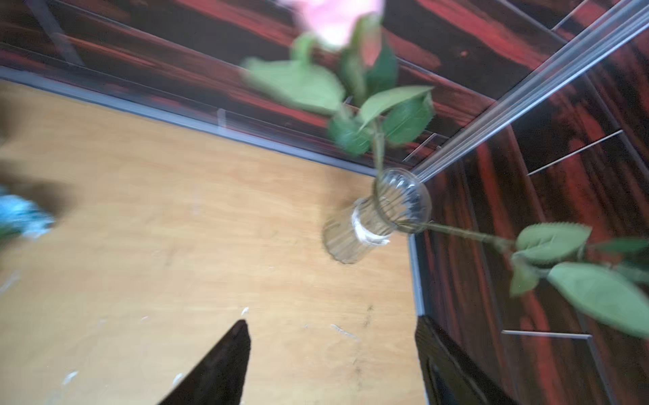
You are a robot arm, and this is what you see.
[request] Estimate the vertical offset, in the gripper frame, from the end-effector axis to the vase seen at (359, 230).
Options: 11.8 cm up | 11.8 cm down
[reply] 11.8 cm down
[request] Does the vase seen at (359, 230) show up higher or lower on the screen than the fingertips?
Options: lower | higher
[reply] higher
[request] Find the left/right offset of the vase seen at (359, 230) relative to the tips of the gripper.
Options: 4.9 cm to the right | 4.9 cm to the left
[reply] 4.9 cm to the right
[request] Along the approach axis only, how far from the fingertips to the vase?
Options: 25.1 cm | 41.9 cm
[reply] 25.1 cm
